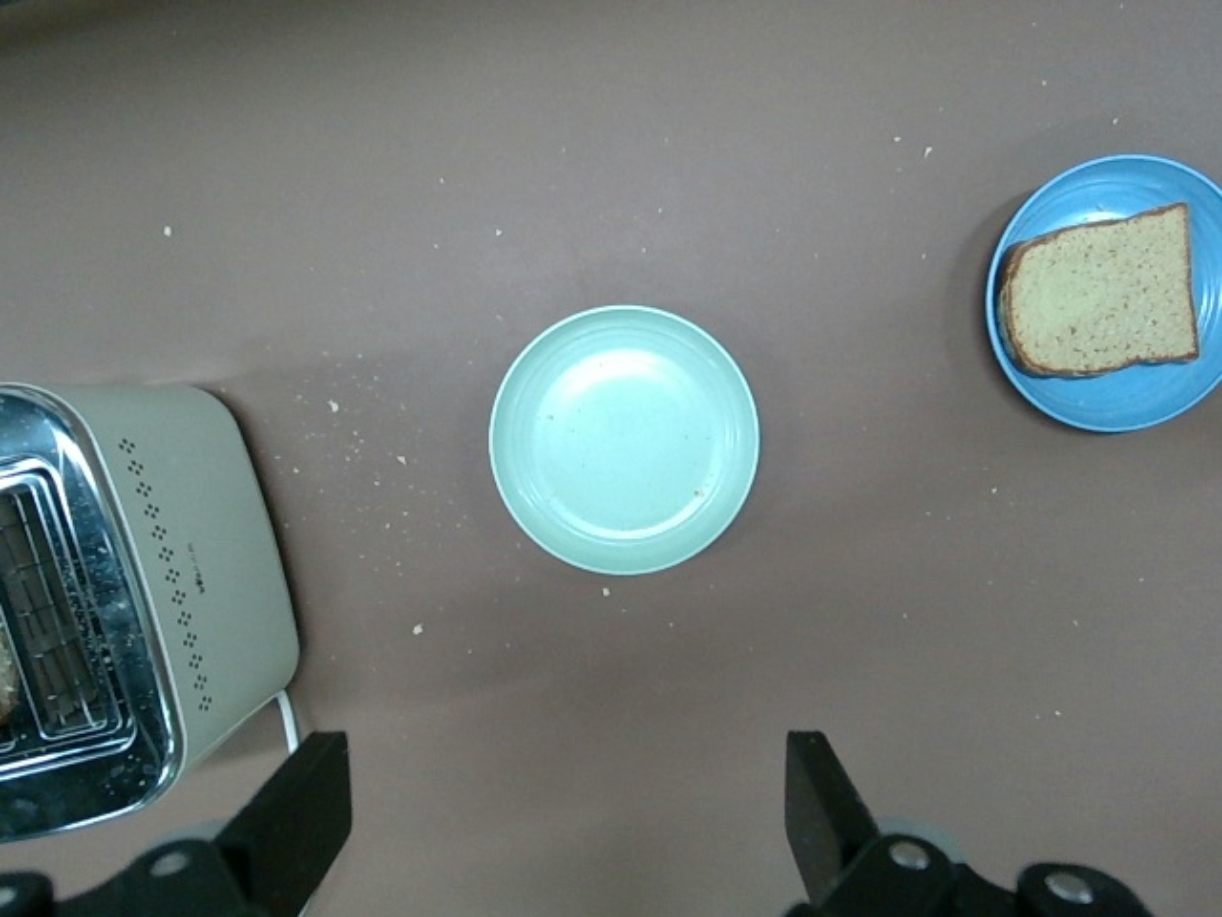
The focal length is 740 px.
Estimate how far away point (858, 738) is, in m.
0.59
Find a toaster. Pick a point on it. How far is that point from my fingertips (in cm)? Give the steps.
Where the fingertips would meet: at (570, 746), depth: about 16.4 cm
Toaster: at (149, 631), depth: about 39.9 cm
Ahead = object depth - fingertip depth = 39.9 - 16.4 = 23.5 cm
Right of the fingertips: about -24.3 cm
Down from the fingertips: about 2.7 cm
Distance = sqrt(ahead^2 + right^2 + down^2) = sqrt(23.5^2 + (-24.3)^2 + 2.7^2) = 33.9 cm
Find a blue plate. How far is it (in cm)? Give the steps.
Location: (1117, 186)
Edge pixels: (1103, 159), (1103, 430)
Size in the image = 430 - 159 = 271 px
Real size: about 19.7 cm
Depth = focal length * real size / size in the image = 740 * 19.7 / 271 = 53.8 cm
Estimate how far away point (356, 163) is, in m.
0.54
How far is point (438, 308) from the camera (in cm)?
55.1
